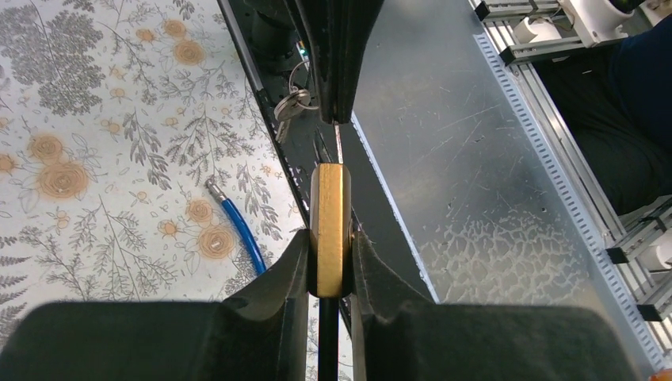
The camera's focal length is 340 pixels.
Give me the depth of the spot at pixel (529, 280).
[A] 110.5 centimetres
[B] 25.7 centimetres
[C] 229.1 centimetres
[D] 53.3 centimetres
[D]
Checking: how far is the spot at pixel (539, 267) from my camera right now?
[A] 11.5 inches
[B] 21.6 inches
[B]
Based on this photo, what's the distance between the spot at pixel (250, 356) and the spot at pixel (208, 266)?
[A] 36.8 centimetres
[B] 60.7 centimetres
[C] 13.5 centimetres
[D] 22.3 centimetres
[A]
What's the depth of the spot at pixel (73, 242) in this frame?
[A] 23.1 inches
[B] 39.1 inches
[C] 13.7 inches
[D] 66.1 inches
[C]
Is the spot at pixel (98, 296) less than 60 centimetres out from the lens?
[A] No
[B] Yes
[B]
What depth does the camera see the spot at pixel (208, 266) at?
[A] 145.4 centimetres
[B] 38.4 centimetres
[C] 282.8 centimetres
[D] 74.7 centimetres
[B]
